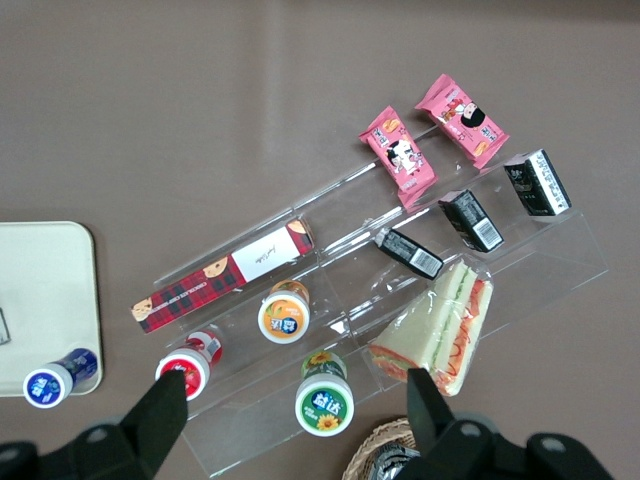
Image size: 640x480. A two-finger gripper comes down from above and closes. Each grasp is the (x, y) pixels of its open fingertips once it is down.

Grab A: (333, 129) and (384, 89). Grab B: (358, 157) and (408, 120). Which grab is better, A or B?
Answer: B

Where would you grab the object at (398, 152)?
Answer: [[374, 176], [420, 142]]

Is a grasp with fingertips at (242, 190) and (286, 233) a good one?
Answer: No

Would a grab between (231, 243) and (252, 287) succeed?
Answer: No

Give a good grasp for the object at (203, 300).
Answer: [[215, 250], [239, 294]]

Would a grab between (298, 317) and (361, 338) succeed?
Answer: No

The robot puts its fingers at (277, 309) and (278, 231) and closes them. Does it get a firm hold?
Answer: No

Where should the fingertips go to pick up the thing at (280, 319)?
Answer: [[255, 299], [317, 322]]

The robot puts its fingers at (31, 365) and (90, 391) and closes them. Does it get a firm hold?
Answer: Yes

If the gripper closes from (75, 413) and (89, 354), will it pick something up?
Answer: No

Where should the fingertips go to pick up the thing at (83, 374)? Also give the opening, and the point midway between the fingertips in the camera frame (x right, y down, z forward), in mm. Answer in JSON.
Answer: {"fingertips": [[44, 356], [76, 399]], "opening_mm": 75, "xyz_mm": [-371, 194, 536]}

